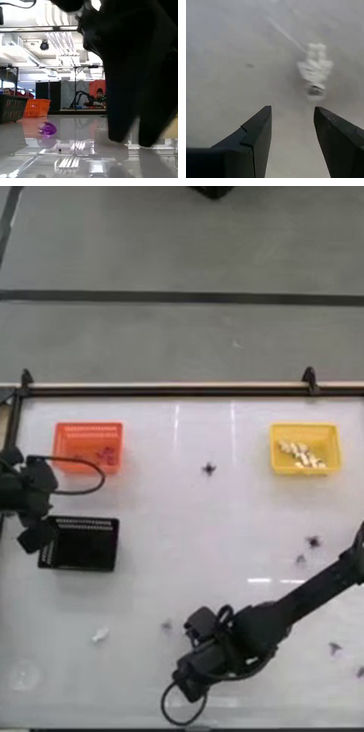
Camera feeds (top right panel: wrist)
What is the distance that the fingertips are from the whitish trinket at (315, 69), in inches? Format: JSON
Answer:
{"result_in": 1.3}
